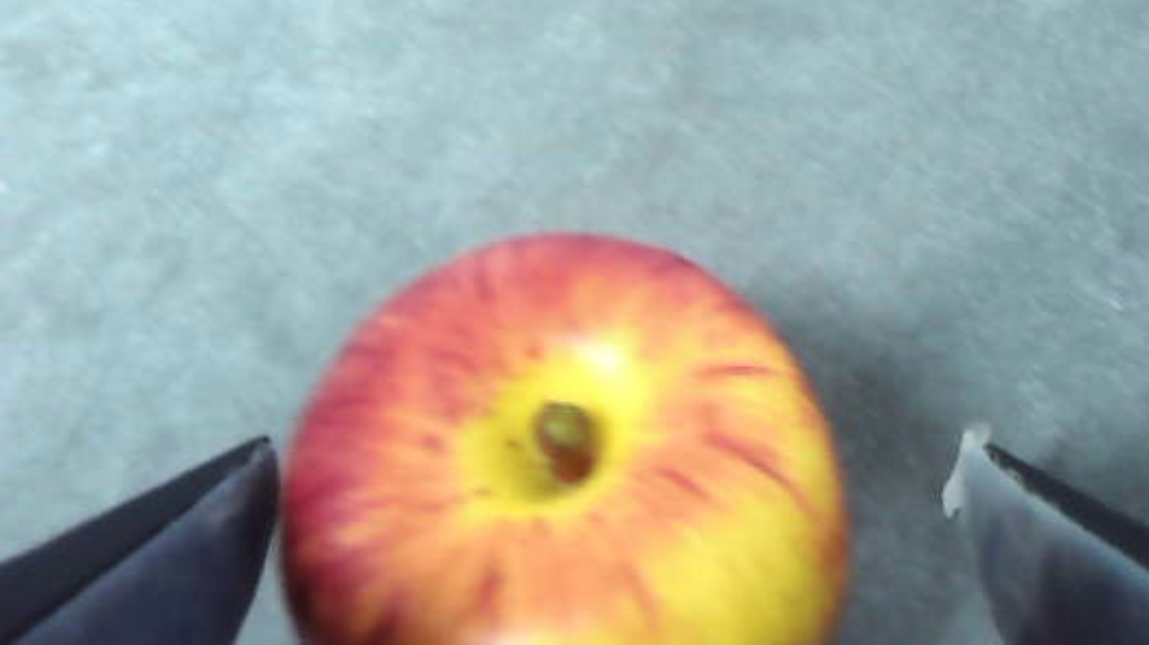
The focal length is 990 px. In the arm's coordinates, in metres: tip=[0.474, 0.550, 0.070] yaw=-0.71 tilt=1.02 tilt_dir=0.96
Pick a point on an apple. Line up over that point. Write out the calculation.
Apple: pixel (571, 507)
Where the gripper would land: (630, 464)
Gap right in the picture ≈ -0.003 m
Gap up in the picture ≈ -0.017 m
Picture right, in the arm's axes = (cos(yaw), sin(yaw)) = (cos(-0.71), sin(-0.71)) = (0.758, -0.652)
Picture up, in the arm's axes = (-sin(yaw), cos(yaw)) = (0.652, 0.758)
Move = gap right * picture right + gap up * picture up = -0.003 * (0.758, -0.652) + (-0.017) * (0.652, 0.758) = (-0.013, -0.011) m
Target = tip + move = (0.474, 0.550) + (-0.013, -0.011) = (0.461, 0.539) m
Length of the move = sqrt((-0.013)^2 + (-0.011)^2) = 0.017 m
Already lined up (within 0.02 m)? 0.017 < 0.02, so yes
